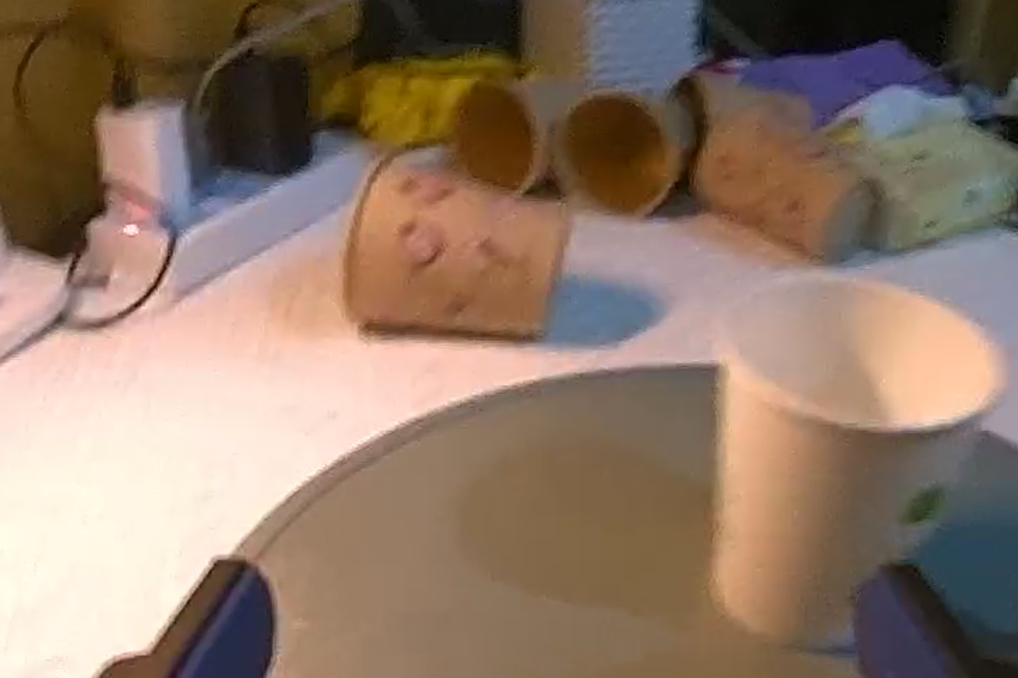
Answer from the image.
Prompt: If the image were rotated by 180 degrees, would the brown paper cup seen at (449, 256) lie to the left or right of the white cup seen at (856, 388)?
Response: right

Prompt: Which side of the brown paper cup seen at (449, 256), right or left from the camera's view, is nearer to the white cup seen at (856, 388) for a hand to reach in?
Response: right

